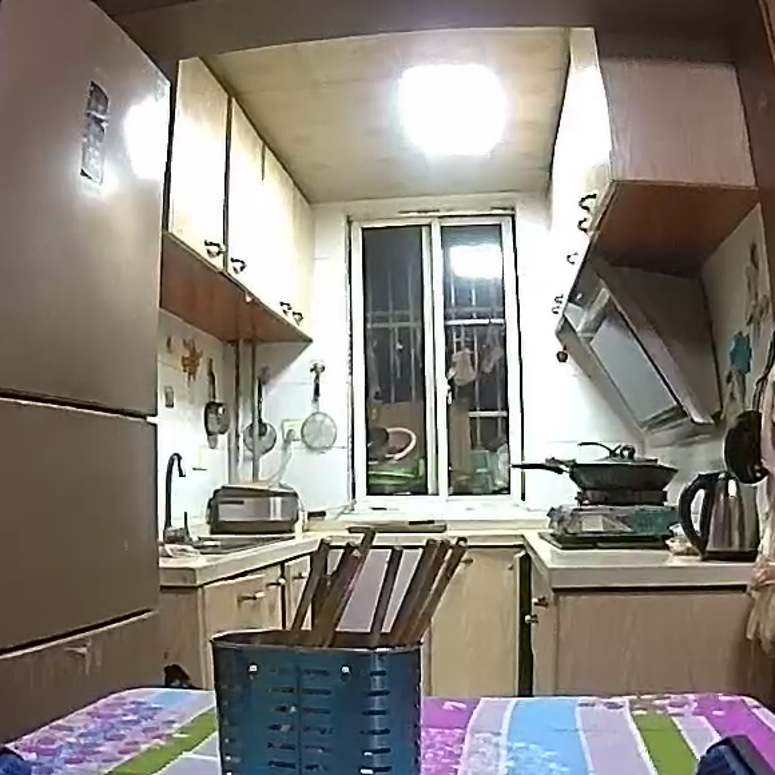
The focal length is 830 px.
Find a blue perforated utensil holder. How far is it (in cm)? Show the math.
Pixel: (321, 739)
Opposite edges: (219, 736), (418, 736)
Span in pixels = 418 − 219 = 199 px
Real span ≈ 14.1 cm
Distance from the camera = focal length × real span ÷ span in pixels = 830 × 14.1 ÷ 199 = 58.8 cm
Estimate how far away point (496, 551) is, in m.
3.21
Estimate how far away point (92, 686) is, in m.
1.23
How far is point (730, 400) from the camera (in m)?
2.17
